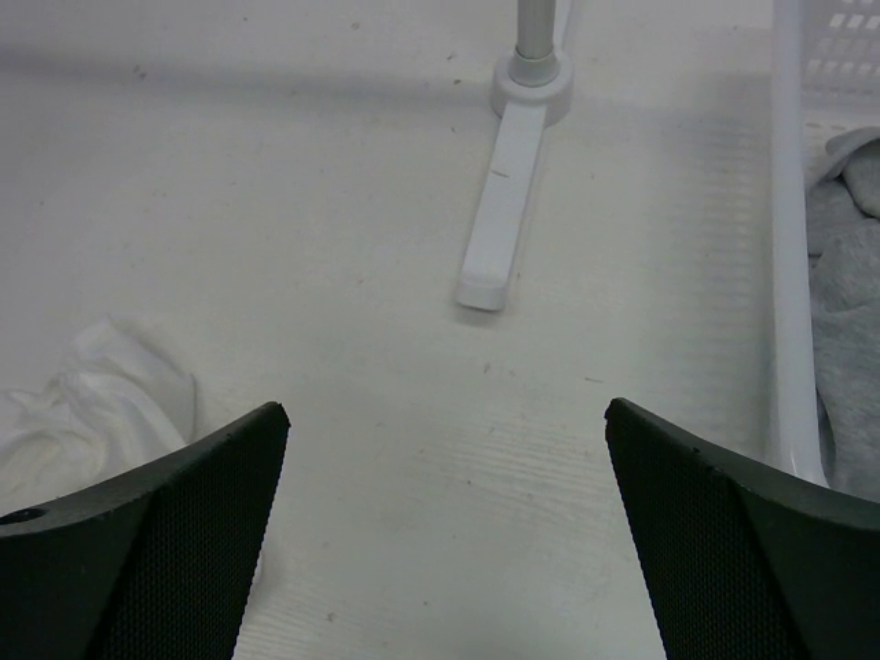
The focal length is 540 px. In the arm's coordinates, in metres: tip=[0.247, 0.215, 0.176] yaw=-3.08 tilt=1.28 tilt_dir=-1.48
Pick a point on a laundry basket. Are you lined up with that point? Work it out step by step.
Laundry basket: pixel (827, 40)
Where the gripper would land if it went straight down: (476, 487)
Gap right in the picture ≈ 0.229 m
Gap up in the picture ≈ 0.266 m
Picture right, in the arm's axes = (cos(yaw), sin(yaw)) = (cos(-3.08), sin(-3.08)) = (-0.998, -0.062)
Picture up, in the arm's axes = (-sin(yaw), cos(yaw)) = (0.062, -0.998)
Move = gap right × picture right + gap up × picture up = 0.229 × (-0.998, -0.062) + 0.266 × (0.062, -0.998) = (-0.212, -0.280) m
Goal = tip + move = (0.247, 0.215) + (-0.212, -0.280) = (0.035, -0.065) m
Distance to move = √((-0.212)² + (-0.280)²) = 0.351 m
Lined up (within 0.02 m)? 0.351 ≥ 0.02, so no
